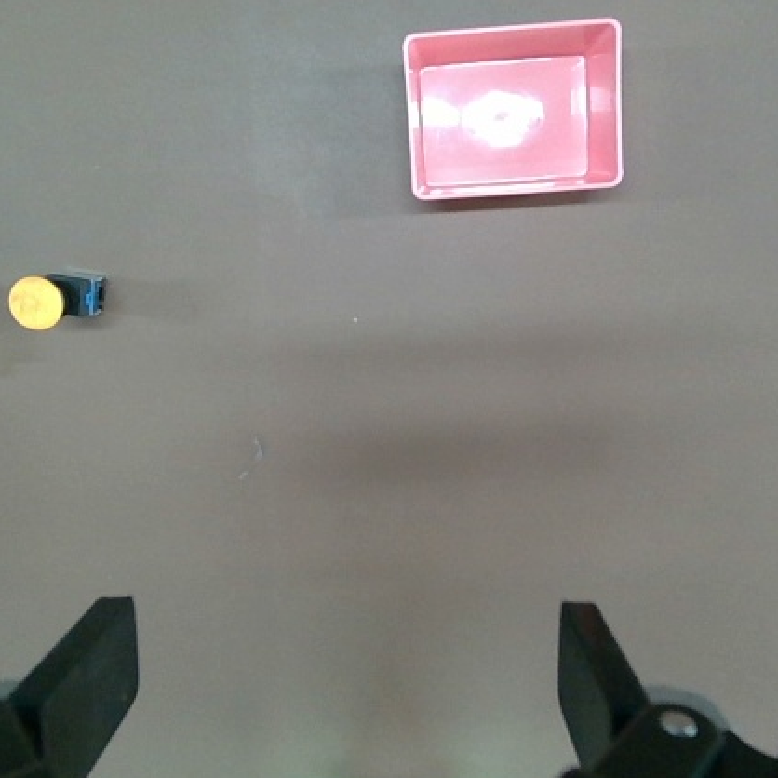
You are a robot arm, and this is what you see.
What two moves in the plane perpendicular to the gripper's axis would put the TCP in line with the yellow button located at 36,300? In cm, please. Shift 24.9 cm to the left and 6.0 cm up.
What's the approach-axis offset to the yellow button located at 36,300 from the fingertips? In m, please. 0.362 m from the fingertips.
